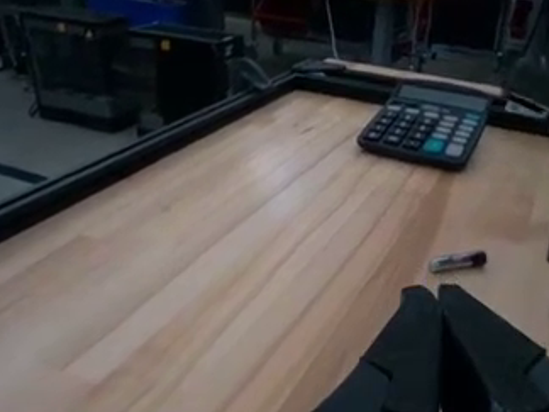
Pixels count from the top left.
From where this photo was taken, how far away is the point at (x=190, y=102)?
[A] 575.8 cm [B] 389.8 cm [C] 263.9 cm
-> C
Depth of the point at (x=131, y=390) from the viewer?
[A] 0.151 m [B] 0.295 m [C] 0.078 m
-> B
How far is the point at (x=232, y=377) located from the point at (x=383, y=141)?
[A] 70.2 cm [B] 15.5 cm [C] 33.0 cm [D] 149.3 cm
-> C
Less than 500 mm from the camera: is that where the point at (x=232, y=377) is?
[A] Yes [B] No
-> A
